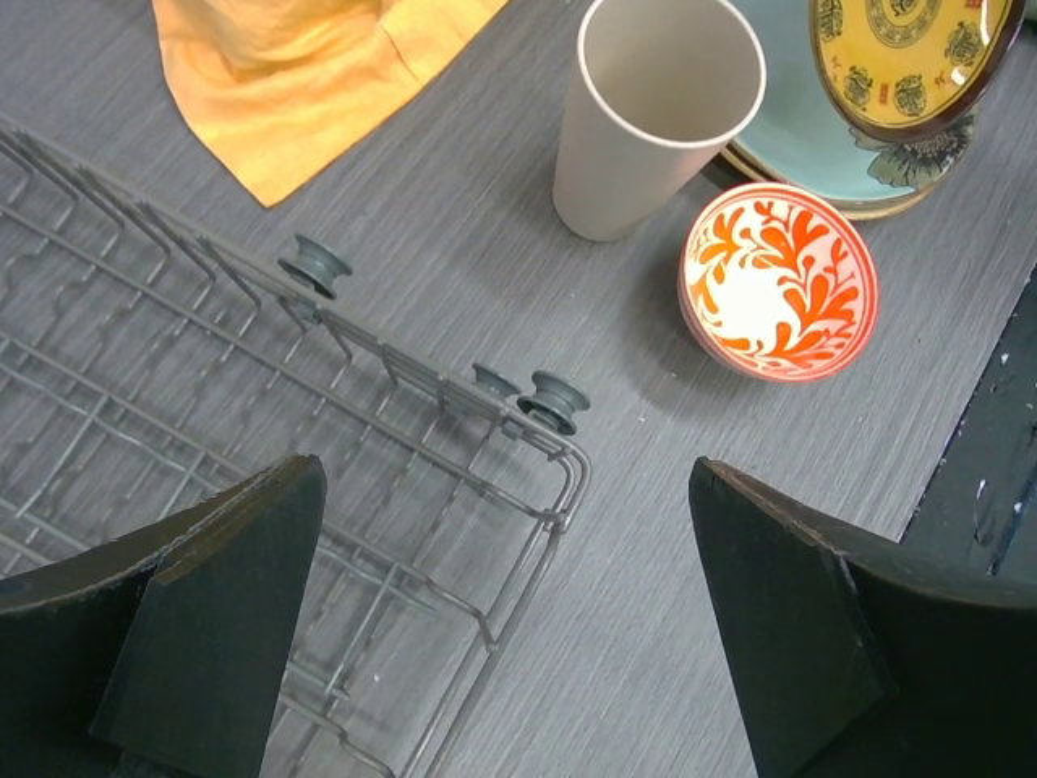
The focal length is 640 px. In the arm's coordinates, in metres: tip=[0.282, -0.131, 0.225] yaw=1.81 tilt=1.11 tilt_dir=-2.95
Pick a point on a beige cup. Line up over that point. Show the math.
Beige cup: pixel (671, 72)
Where the gripper would land: (468, 512)
Offset right in the picture ≈ 0.097 m
Offset up in the picture ≈ 0.220 m
Picture right, in the arm's axes = (cos(yaw), sin(yaw)) = (cos(1.81), sin(1.81)) = (-0.237, 0.972)
Picture up, in the arm's axes = (-sin(yaw), cos(yaw)) = (-0.972, -0.237)
Move = offset right × picture right + offset up × picture up = 0.097 × (-0.237, 0.972) + 0.220 × (-0.972, -0.237) = (-0.237, 0.042) m
Target = tip + move = (0.282, -0.131) + (-0.237, 0.042) = (0.045, -0.089) m
Length of the move = √((-0.237)² + 0.042²) = 0.241 m
Lined up before moving (within 0.02 m)? 0.241 ≥ 0.02, so no
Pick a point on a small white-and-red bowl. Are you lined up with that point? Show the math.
Small white-and-red bowl: pixel (780, 282)
Where the gripper would land: (468, 512)
Offset right in the picture ≈ 0.186 m
Offset up in the picture ≈ 0.138 m
Picture right, in the arm's axes = (cos(yaw), sin(yaw)) = (cos(1.81), sin(1.81)) = (-0.237, 0.972)
Picture up, in the arm's axes = (-sin(yaw), cos(yaw)) = (-0.972, -0.237)
Move = offset right × picture right + offset up × picture up = 0.186 × (-0.237, 0.972) + 0.138 × (-0.972, -0.237) = (-0.178, 0.148) m
Target = tip + move = (0.282, -0.131) + (-0.178, 0.148) = (0.104, 0.017) m
Length of the move = √((-0.178)² + 0.148²) = 0.231 m
Lined up (within 0.02 m)? 0.231 ≥ 0.02, so no
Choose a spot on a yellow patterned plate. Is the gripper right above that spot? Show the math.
Yellow patterned plate: pixel (904, 65)
Where the gripper would land: (468, 512)
Offset right in the picture ≈ 0.219 m
Offset up in the picture ≈ 0.226 m
Picture right, in the arm's axes = (cos(yaw), sin(yaw)) = (cos(1.81), sin(1.81)) = (-0.237, 0.972)
Picture up, in the arm's axes = (-sin(yaw), cos(yaw)) = (-0.972, -0.237)
Move = offset right × picture right + offset up × picture up = 0.219 × (-0.237, 0.972) + 0.226 × (-0.972, -0.237) = (-0.272, 0.159) m
Target = tip + move = (0.282, -0.131) + (-0.272, 0.159) = (0.010, 0.028) m
Length of the move = √((-0.272)² + 0.159²) = 0.315 m
Lined up (within 0.02 m)? 0.315 ≥ 0.02, so no
